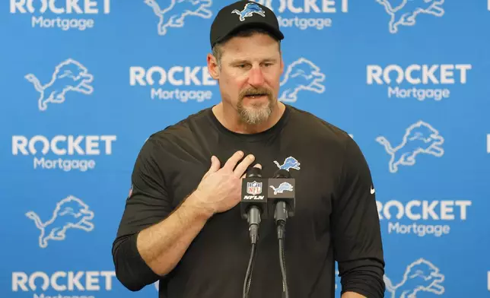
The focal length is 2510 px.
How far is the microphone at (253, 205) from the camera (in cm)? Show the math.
Edges: (257, 167), (251, 243)
Physical size parallel to the image plane: about 17.0 cm
Size in pixels = sqrt((257 - 251)^2 + (243 - 167)^2) = 76 px
Depth = focal length * physical size / size in pixels = 2510 * 17.0 / 76 = 561.4 cm
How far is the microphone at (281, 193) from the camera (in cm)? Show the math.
Edges: (278, 169), (278, 224)
Physical size parallel to the image plane: about 12.0 cm
Size in pixels = 224 - 169 = 55 px
Depth = focal length * physical size / size in pixels = 2510 * 12.0 / 55 = 547.6 cm
